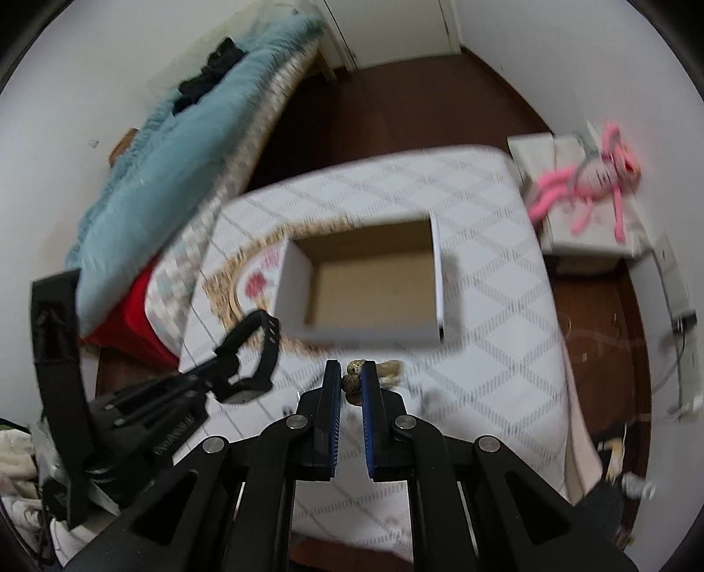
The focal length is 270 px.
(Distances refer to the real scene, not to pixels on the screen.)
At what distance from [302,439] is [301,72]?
4.988 ft

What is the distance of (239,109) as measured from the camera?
0.609 m

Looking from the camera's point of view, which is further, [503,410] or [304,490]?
[304,490]

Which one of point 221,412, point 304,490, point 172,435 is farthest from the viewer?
point 221,412

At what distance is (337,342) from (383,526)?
233 millimetres

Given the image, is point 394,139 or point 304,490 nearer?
point 304,490

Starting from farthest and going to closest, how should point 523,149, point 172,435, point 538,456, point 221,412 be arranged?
1. point 523,149
2. point 221,412
3. point 538,456
4. point 172,435

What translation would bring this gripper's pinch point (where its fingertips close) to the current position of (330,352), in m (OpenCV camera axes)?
(-0.024, 0.028, 0.198)

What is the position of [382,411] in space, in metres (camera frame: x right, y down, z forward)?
(0.011, 0.038, 0.086)

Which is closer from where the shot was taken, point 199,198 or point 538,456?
point 538,456

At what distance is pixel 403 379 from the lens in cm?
28.5

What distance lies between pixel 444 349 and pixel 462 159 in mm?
304

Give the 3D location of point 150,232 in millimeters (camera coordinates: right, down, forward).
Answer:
(-428, -144, 455)

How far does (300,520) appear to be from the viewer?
0.252 metres

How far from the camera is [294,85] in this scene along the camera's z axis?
3.129 ft

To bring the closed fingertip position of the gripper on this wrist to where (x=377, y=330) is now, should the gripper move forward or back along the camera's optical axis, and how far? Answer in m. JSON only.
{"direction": "forward", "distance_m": 0.125}

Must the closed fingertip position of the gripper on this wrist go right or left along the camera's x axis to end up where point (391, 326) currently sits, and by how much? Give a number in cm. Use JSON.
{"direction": "right", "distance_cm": 3.7}

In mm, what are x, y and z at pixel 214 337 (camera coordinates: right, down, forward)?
(-221, 63, 404)

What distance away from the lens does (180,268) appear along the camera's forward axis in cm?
49.9

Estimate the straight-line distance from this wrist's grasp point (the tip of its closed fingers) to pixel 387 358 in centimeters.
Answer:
17.9

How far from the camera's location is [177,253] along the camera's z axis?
1.655ft

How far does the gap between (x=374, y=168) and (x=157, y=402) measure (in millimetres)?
440

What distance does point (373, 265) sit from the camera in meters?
0.349

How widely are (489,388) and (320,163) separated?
1221mm

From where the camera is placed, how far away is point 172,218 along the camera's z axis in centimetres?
49.6

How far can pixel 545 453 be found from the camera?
0.194 meters

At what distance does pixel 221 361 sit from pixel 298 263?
0.187 m
